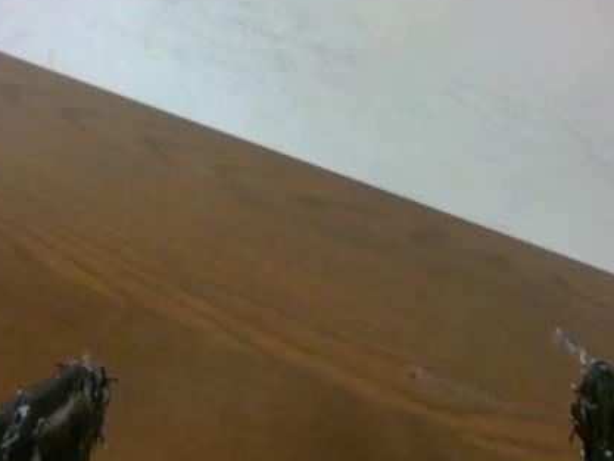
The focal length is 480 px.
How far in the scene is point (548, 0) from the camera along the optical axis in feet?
1.592

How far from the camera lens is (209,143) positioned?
612 mm

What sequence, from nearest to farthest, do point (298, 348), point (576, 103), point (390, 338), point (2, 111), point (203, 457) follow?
point (203, 457) → point (298, 348) → point (390, 338) → point (576, 103) → point (2, 111)

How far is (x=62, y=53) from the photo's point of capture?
2.220 feet

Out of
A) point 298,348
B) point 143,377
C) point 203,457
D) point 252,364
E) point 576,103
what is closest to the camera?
point 203,457

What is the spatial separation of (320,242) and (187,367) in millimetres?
207

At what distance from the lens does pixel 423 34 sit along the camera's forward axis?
1.750ft

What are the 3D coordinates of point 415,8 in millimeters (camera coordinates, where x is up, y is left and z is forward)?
(244, -120, 524)

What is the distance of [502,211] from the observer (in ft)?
1.939

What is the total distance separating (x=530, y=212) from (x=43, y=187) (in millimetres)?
536

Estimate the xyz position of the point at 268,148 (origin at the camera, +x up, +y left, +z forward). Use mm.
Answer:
(110, 50, 647)

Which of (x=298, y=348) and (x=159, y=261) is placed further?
(x=159, y=261)

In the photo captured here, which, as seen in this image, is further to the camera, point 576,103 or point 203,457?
point 576,103

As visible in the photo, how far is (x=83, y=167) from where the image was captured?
0.490 m

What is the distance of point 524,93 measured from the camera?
1.731 feet

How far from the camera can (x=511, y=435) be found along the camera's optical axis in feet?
1.053

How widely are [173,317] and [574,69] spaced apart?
1.569 feet

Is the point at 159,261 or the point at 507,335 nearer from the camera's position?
the point at 159,261

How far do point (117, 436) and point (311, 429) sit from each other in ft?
0.361

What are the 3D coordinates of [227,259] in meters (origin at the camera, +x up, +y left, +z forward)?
(-0.026, 0.068, 0.415)

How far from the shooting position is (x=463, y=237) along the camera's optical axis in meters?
0.563

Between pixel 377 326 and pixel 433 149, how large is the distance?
28.2cm
